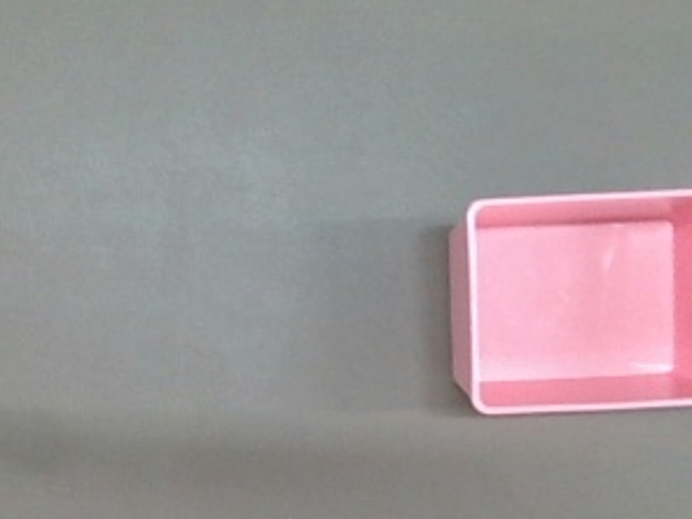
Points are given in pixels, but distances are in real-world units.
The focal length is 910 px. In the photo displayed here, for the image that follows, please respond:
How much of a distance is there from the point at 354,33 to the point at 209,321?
0.18 meters

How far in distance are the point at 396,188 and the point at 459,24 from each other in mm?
99

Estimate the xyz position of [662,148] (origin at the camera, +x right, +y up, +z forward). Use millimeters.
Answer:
(177, 61, 562)

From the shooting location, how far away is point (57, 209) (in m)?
0.52

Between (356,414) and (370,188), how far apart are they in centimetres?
13.2

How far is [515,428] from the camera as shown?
54.4cm

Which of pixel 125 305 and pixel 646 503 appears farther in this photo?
pixel 646 503

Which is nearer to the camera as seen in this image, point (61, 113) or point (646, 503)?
point (61, 113)

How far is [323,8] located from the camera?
54.1 cm

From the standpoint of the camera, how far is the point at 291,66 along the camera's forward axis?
537 mm

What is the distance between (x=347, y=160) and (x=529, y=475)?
213 mm

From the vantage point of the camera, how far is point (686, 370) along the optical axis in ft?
1.79

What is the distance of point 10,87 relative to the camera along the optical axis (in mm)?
515

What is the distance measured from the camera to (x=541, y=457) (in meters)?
0.55

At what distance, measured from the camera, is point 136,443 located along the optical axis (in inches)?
20.24

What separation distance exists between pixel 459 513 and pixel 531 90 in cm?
24.7

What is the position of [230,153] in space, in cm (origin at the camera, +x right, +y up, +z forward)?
(-6.8, 6.1, 53.0)

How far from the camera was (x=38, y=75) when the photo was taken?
0.52 metres

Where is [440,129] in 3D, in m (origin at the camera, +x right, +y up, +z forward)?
(0.052, 0.073, 0.546)

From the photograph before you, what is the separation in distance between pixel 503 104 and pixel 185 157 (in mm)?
184
